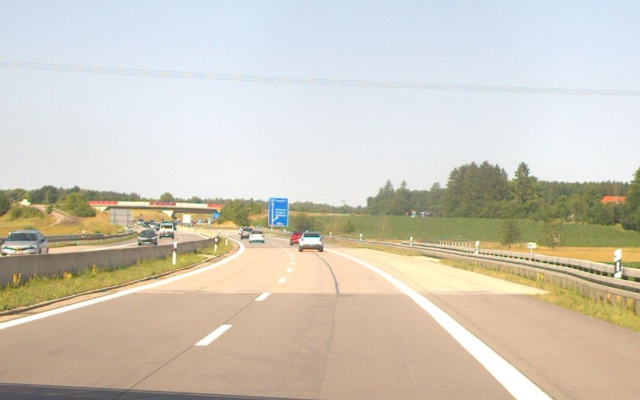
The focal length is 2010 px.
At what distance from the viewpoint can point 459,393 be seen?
18.9 metres

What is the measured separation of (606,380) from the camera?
68.3 feet

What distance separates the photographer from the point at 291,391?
1933 cm

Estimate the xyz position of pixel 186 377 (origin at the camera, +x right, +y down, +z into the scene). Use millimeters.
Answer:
(-1413, 1865, 21311)

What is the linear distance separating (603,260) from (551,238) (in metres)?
27.1

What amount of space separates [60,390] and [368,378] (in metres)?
3.58

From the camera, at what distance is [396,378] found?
69.4ft

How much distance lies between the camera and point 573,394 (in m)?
19.0

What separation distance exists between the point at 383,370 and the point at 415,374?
67 centimetres

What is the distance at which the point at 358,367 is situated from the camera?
22.7 m

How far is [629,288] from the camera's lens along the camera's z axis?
39350 mm

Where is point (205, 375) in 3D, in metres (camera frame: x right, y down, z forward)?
(-1.21, 1.85, 21.36)

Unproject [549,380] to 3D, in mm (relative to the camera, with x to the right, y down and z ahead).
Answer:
(2398, 1868, 20889)

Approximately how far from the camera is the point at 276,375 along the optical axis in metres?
21.5

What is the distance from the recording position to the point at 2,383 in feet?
65.6
